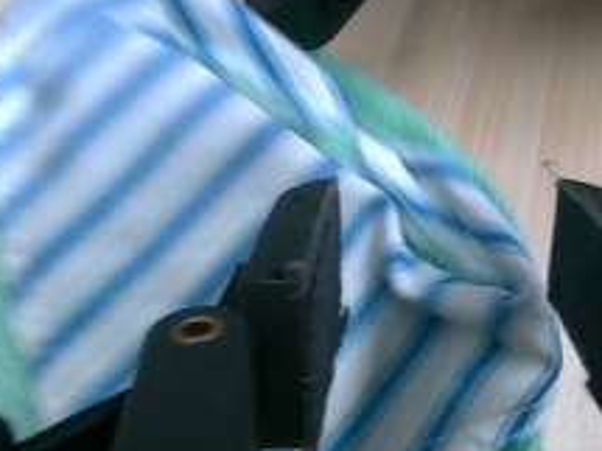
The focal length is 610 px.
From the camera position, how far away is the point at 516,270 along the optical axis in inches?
4.07

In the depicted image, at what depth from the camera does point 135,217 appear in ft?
0.360

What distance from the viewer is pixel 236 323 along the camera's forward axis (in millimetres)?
69

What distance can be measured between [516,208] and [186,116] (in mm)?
102

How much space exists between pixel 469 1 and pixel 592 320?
0.180 m

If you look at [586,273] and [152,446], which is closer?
[152,446]

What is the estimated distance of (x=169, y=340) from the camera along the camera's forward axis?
0.220 ft

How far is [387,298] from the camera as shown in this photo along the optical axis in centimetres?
11.5

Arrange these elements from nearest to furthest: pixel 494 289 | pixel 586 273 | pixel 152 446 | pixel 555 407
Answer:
pixel 152 446
pixel 586 273
pixel 494 289
pixel 555 407

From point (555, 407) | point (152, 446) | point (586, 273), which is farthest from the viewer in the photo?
point (555, 407)

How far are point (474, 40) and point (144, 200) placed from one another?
15.4 centimetres

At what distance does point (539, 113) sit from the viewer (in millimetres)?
201

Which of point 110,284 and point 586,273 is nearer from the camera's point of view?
point 586,273

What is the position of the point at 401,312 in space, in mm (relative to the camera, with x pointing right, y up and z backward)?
(19, -16, -113)

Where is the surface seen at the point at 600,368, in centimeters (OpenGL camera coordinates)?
(3.9, -1.9, -7.6)

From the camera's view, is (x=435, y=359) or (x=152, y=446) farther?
(x=435, y=359)

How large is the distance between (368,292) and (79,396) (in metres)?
0.053

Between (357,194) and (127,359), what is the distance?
0.049m

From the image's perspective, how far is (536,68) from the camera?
211 millimetres

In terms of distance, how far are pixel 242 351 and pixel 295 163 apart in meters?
0.052

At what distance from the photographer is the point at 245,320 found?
6.9 centimetres

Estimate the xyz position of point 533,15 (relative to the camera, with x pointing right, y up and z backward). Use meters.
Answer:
(0.091, 0.082, -0.224)

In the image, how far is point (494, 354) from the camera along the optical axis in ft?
0.349
